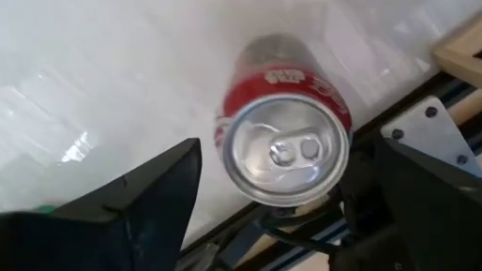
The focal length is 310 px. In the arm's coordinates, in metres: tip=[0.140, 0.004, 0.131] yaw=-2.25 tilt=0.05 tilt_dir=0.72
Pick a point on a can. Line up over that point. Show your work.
Can: at (283, 125)
Spot straight below the gripper: (290, 120)
Offset right in the picture ≈ -0.003 m
Offset up in the picture ≈ -0.003 m
Picture right, in the arm's axes = (cos(yaw), sin(yaw)) = (cos(-2.25), sin(-2.25)) = (-0.628, -0.778)
Picture up, in the arm's axes = (-sin(yaw), cos(yaw)) = (0.778, -0.628)
Move = offset right × picture right + offset up × picture up = -0.003 × (-0.628, -0.778) + (-0.003) × (0.778, -0.628) = (0.000, 0.004) m
Target = tip + move = (0.140, 0.004) + (0.000, 0.004) = (0.140, 0.008) m
Distance to move = √(0.000² + 0.004²) = 0.004 m
Lined up before moving (within 0.02 m)? 0.004 < 0.02, so yes
